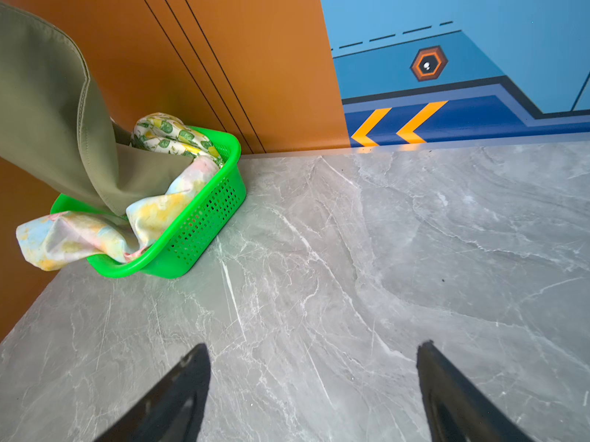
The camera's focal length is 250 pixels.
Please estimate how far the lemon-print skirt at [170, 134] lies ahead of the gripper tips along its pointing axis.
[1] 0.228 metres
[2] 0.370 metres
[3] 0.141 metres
[2]
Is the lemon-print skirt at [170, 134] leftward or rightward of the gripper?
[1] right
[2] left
[2]
